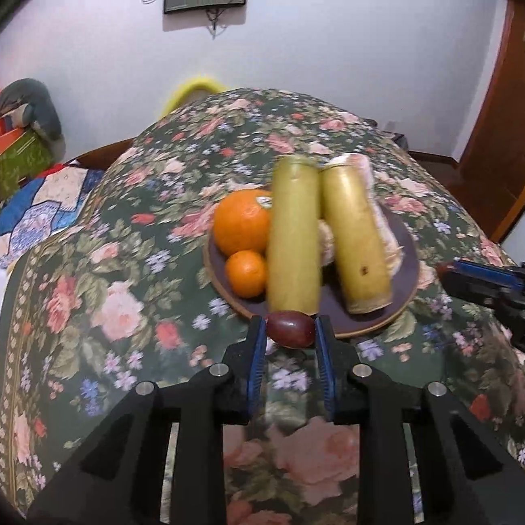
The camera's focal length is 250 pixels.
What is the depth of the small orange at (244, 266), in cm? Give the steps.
Physical size ≈ 3.4 cm
Edge pixels: (240, 250), (254, 297)
Size in pixels = sqrt((254 - 240)^2 + (297 - 250)^2) = 49 px
Depth = focal length * physical size / size in pixels = 250 * 3.4 / 49 = 17.3 cm
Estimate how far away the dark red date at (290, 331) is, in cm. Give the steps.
Physical size ≈ 1.8 cm
Edge pixels: (290, 311), (290, 348)
Size in pixels = 348 - 311 = 37 px
Depth = focal length * physical size / size in pixels = 250 * 1.8 / 37 = 12.2 cm
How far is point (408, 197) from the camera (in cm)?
32.8
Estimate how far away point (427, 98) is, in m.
1.353
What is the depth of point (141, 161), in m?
0.384
